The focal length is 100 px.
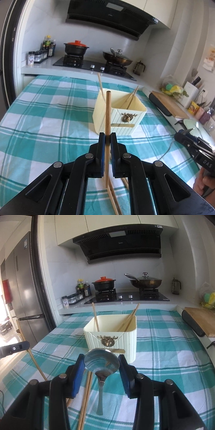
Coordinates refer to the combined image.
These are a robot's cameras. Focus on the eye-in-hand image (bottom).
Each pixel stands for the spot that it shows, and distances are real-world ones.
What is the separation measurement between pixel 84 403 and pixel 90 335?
19.7 centimetres

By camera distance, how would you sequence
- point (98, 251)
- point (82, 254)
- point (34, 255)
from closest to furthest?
point (34, 255), point (98, 251), point (82, 254)

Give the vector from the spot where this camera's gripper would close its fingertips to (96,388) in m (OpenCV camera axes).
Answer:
(-0.022, 0.139, 0.113)

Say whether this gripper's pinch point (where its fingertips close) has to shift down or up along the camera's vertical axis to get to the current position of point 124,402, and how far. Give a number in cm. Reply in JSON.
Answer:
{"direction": "down", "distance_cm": 15.2}

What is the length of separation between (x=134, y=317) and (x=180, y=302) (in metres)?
0.602

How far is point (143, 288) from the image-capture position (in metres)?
0.849

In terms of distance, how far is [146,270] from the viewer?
1.057m

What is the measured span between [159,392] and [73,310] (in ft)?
2.930

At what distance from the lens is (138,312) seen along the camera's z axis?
0.694 m

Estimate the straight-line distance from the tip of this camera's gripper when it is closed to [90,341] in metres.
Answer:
0.187

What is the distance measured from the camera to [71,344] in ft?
1.486

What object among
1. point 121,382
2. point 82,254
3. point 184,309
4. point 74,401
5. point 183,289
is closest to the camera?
point 74,401

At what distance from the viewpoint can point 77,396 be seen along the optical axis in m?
0.218

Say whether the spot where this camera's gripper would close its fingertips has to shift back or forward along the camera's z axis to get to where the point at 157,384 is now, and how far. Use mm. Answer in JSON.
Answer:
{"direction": "back", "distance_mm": 59}

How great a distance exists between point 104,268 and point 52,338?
3.473 ft

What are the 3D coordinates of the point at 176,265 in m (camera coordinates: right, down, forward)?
(0.811, -0.674, 0.833)

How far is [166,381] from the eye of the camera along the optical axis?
66mm

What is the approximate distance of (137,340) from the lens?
1.381ft

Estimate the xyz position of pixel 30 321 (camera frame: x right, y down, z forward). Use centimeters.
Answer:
(-100.0, -2.6, 105.0)

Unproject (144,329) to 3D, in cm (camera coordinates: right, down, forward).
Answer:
(18.8, 3.2, 49.2)

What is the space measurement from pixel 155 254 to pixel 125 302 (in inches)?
29.47

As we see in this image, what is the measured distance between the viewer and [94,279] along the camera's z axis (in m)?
1.263

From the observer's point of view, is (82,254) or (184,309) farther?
(82,254)

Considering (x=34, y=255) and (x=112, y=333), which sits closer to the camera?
(x=112, y=333)

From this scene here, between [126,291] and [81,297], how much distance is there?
1.802 feet

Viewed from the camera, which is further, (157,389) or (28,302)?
(28,302)

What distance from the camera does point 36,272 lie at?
0.689m
